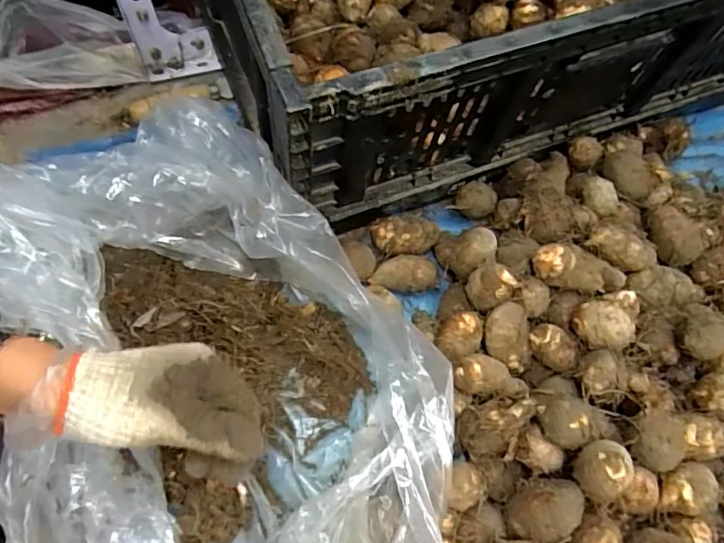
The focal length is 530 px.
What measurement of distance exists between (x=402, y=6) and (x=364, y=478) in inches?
17.63

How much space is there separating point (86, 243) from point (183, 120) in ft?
0.457

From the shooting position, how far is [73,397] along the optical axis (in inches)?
12.04

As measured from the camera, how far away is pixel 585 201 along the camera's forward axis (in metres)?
0.519

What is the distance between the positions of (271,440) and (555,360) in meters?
0.246

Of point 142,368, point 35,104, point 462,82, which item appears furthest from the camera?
point 35,104

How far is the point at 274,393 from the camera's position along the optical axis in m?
0.462

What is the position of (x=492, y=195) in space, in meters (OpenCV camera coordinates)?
(0.134, -0.077, 0.538)

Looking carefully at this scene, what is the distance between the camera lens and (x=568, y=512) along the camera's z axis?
36.4 cm

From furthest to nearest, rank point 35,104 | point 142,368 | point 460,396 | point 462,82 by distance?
point 35,104
point 460,396
point 462,82
point 142,368

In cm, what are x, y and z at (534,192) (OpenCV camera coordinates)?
(16.7, -7.6, 50.6)

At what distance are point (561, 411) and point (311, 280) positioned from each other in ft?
0.748

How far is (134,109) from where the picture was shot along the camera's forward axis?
587mm

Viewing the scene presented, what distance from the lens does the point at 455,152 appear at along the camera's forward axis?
51.6cm

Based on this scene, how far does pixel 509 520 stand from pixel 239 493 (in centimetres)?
20.9

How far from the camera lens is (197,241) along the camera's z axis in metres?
0.477

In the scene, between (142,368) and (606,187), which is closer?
(142,368)

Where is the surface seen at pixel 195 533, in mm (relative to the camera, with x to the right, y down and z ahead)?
(-124, 196, 400)

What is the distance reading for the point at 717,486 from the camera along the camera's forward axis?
1.198ft

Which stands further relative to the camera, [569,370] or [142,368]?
[569,370]

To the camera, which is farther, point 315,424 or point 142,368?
point 315,424

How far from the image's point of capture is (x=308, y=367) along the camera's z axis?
18.69 inches

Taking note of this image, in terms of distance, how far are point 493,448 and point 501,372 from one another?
6.2 centimetres
